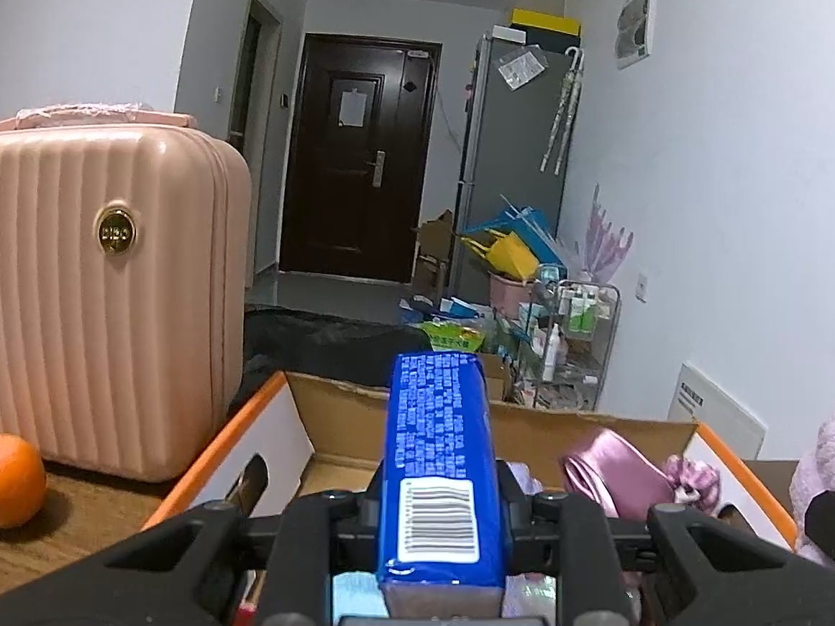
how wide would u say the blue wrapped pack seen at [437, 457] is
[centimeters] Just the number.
2.5

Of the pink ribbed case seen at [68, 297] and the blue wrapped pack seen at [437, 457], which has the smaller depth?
blue wrapped pack

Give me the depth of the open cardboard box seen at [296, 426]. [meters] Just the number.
0.383

